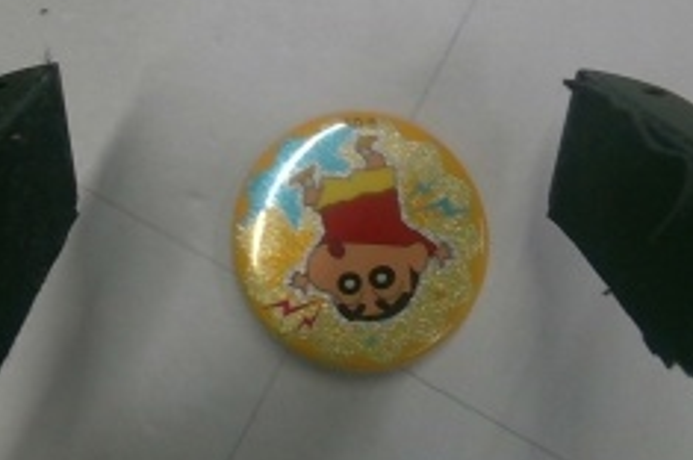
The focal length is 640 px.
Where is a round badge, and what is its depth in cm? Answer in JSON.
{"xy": [361, 231], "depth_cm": 10.8}
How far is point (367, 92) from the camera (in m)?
0.117
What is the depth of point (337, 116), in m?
0.113
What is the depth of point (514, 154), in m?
0.117
